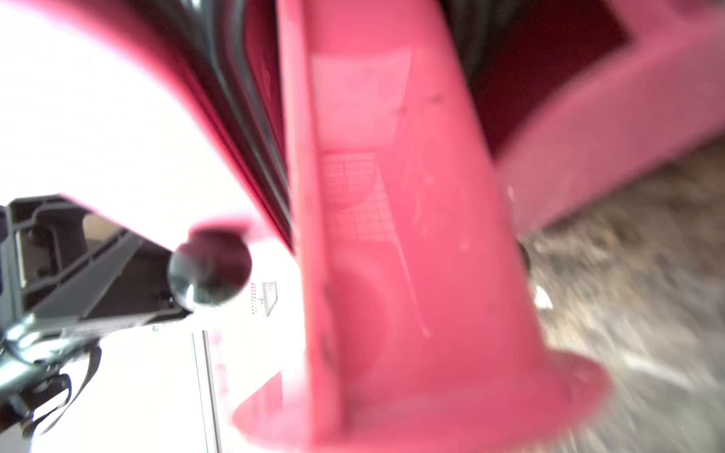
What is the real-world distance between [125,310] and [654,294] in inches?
9.89

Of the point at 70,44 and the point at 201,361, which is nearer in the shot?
the point at 70,44

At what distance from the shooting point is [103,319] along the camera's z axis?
13.8 cm

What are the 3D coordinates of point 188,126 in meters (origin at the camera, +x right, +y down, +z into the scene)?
(-0.038, -0.020, 0.055)

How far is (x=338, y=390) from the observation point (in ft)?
0.133

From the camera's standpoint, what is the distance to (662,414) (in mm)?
86

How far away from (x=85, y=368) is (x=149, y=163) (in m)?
0.241

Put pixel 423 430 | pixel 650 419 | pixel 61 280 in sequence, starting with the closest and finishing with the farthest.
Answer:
pixel 423 430 → pixel 650 419 → pixel 61 280

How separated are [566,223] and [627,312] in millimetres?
37

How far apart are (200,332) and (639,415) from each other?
0.588m

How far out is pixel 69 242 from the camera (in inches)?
5.20

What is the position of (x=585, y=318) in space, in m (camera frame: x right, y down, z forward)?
(0.094, 0.036, 0.110)

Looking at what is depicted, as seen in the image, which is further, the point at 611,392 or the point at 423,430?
the point at 611,392

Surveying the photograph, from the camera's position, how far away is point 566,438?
0.125m

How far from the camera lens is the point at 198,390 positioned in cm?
49.9

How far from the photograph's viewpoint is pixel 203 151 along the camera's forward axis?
6.2 cm

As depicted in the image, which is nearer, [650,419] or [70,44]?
[70,44]

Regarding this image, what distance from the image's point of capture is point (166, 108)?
51 millimetres

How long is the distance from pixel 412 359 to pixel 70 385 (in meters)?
0.294

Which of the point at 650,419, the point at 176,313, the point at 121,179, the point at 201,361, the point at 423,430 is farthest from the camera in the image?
the point at 201,361

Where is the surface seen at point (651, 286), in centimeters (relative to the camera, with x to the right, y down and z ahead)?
(9.5, 1.8, 8.6)

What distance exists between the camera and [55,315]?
0.376 ft

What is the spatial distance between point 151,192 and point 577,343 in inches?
6.72
